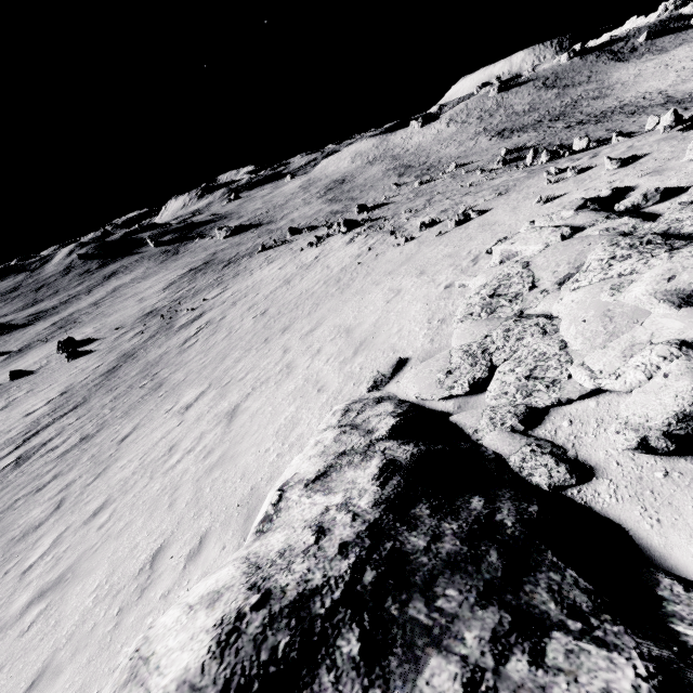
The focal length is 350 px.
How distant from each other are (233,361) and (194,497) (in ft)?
24.1

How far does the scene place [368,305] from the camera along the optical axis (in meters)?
11.4

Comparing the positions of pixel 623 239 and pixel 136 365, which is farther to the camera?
pixel 136 365

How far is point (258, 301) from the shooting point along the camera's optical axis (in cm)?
2172

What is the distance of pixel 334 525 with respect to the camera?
316cm

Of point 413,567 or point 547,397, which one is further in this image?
point 547,397

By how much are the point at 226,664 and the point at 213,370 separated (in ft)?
43.5

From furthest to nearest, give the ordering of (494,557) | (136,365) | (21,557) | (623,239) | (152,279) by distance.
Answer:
1. (152,279)
2. (136,365)
3. (21,557)
4. (623,239)
5. (494,557)

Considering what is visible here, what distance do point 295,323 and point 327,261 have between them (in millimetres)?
9617

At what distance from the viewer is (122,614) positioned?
5797 millimetres

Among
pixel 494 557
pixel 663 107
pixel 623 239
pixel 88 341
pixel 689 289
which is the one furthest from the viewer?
pixel 663 107

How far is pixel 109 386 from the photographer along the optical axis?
1933 centimetres

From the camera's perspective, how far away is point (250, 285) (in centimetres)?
2784

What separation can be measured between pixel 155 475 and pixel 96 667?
181 inches

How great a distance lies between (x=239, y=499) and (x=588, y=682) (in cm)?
602

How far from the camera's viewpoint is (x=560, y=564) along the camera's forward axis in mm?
2533

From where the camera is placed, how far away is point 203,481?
791 centimetres

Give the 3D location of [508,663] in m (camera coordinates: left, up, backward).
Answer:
(-0.90, -1.75, -1.92)

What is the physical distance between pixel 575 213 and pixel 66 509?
1563cm

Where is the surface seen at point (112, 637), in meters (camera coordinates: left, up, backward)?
(3.73, -4.62, -5.51)

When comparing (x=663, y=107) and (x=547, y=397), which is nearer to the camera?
(x=547, y=397)

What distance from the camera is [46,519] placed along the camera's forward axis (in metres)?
10.3

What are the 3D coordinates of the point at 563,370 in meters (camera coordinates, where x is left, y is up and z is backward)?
(-2.64, -0.30, -4.22)
